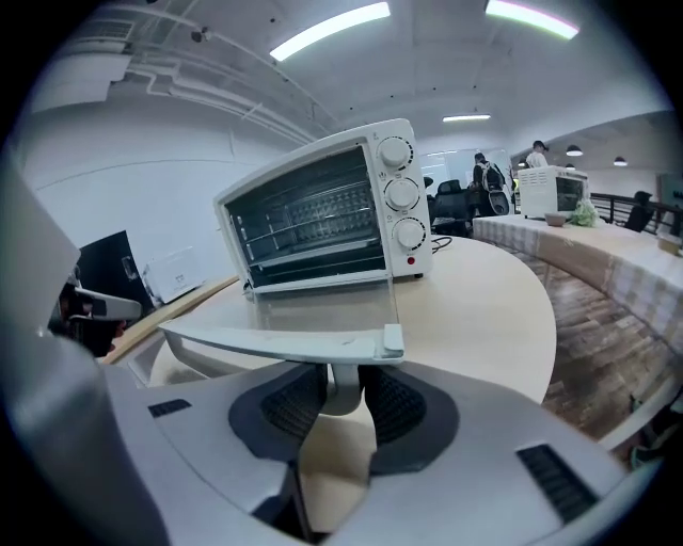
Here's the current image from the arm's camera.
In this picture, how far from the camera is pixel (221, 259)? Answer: Looks like 179.0 cm.
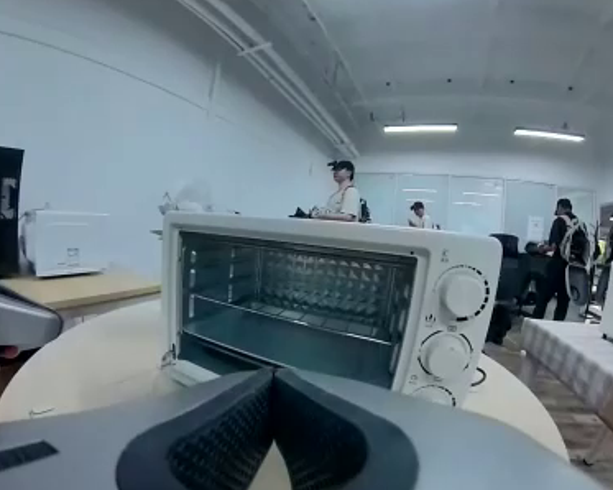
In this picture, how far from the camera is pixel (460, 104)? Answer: Looks like 435.0 cm.
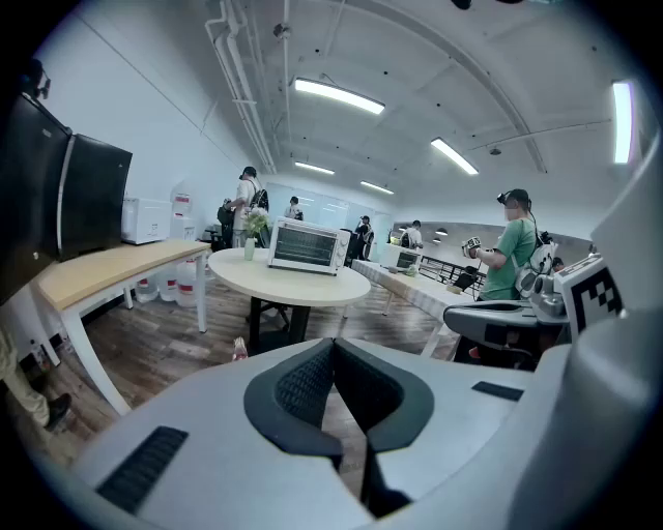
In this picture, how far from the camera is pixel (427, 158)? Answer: Looks like 398.1 cm.
